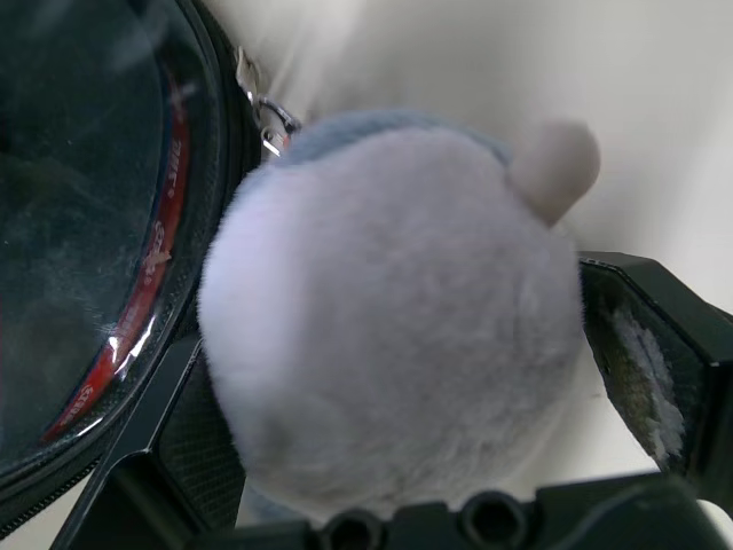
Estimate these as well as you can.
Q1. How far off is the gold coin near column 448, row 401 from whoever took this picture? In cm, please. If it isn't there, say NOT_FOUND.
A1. NOT_FOUND

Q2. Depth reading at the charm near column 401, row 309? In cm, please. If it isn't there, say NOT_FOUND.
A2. Approx. 6.6 cm

